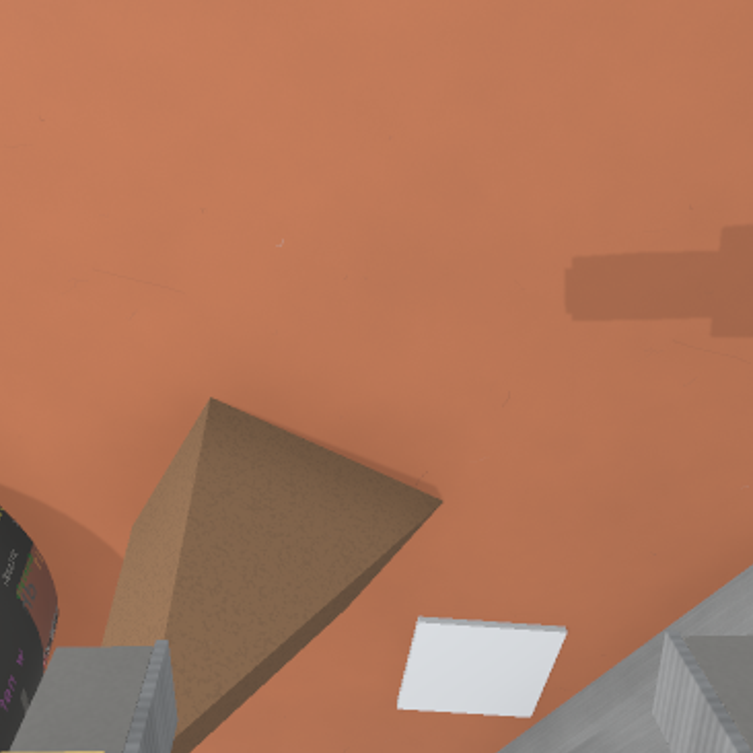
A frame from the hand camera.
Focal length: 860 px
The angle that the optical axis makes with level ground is 55°.
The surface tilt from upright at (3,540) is 2°.
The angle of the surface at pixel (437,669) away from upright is 90°.
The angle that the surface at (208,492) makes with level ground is 90°.
